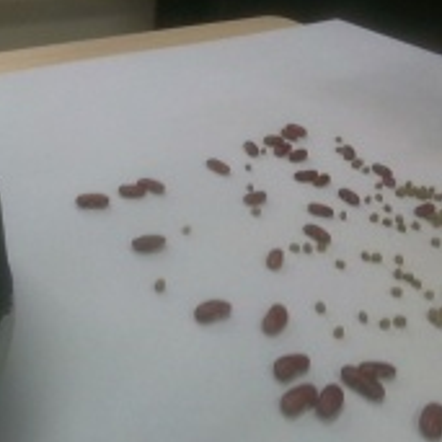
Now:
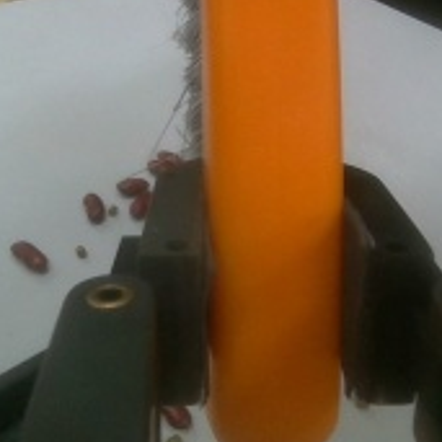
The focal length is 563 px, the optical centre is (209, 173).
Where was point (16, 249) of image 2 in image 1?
[210, 161]
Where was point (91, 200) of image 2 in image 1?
[248, 145]
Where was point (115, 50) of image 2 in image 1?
[244, 73]
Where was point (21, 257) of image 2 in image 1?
[213, 165]
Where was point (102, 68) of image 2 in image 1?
[238, 82]
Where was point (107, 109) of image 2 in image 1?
[246, 103]
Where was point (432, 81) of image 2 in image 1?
out of view
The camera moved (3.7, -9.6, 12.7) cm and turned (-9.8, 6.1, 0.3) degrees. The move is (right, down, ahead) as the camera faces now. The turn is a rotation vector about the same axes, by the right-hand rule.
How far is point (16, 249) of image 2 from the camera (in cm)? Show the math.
Match in image 1: (210, 161)
Lens distortion: small
Without the rotation = (210, 161) rotated by (9.8, -6.1, -0.3) degrees = (149, 63)
Disparity in y = 63 - 249 = -186 px
Pixels from centre = 63 - 173 = -110 px
Depth = (focal length · move down - pixels from centre · move ahead) / disparity = (563 · (-9.6) - (-110) · 12.7) / (-186) = (-5404.8 - (-1397)) / (-186) = -4007.8 / (-186) = 21.5 cm
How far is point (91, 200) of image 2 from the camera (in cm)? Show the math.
Match in image 1: (248, 145)
Lens distortion: small
Without the rotation = (248, 145) rotated by (9.8, -6.1, -0.3) degrees = (188, 47)
Disparity in y = 47 - 200 = -153 px
Pixels from centre = 47 - 173 = -126 px
Depth = (focal length · move down - pixels from centre · move ahead) / disparity = (563 · (-9.6) - (-126) · 12.7) / (-153) = (-5404.8 - (-1600.2)) / (-153) = -3804.6 / (-153) = 24.9 cm
